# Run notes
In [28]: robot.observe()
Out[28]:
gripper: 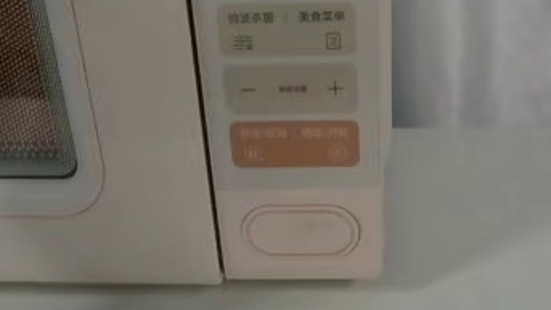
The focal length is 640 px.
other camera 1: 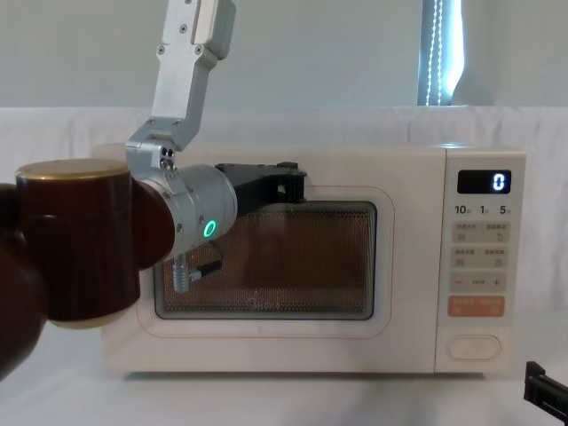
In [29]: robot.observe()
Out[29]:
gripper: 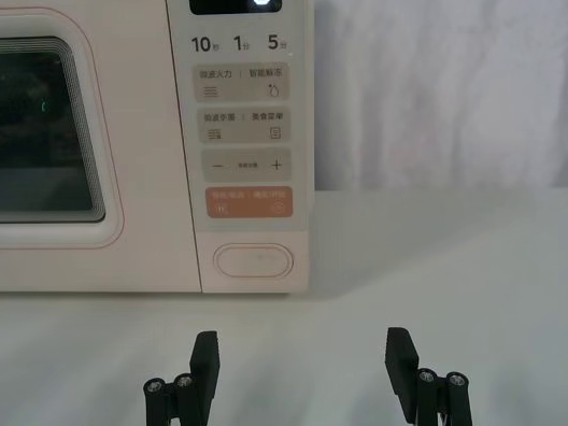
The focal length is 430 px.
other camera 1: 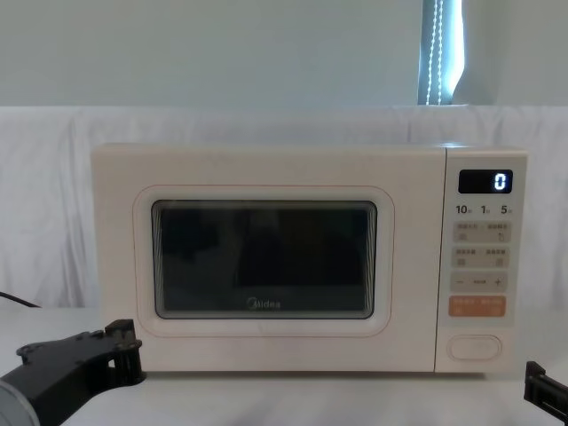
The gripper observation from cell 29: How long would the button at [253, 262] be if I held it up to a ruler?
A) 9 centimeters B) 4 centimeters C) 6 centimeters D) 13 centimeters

C

